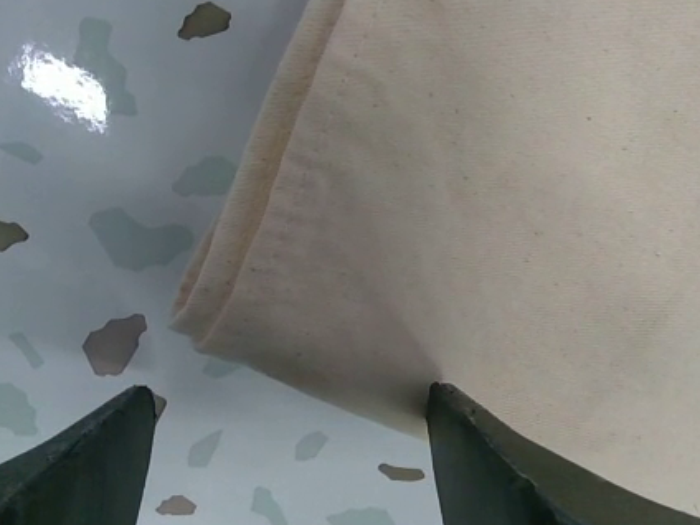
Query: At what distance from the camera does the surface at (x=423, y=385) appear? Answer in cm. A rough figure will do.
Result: 16 centimetres
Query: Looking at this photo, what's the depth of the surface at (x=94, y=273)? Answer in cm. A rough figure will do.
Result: 14 centimetres
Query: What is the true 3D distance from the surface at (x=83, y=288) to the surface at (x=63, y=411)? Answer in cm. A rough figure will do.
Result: 4 centimetres
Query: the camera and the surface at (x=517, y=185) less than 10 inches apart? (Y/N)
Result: Y
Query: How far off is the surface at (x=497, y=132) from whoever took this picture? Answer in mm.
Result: 135 millimetres
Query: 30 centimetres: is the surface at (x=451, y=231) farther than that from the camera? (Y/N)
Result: N
